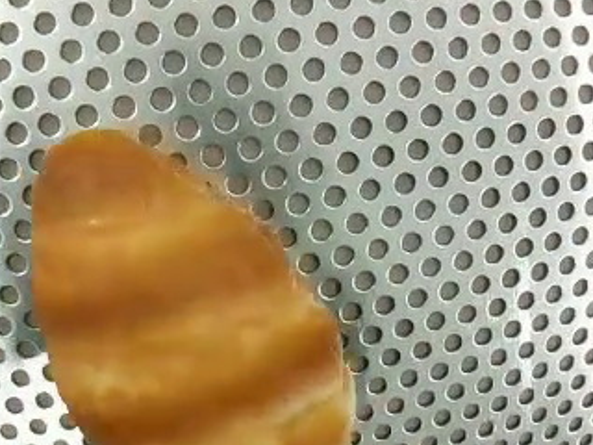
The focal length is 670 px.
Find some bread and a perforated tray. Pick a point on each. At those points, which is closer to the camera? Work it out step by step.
Bread: at (197, 364), depth ≈ 10.6 cm
Perforated tray: at (480, 54), depth ≈ 13.5 cm
Compare the depths: 10.6 < 13.5
Closer: bread
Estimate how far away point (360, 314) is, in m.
0.15
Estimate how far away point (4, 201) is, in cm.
14.2
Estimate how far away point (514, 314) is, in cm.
15.7
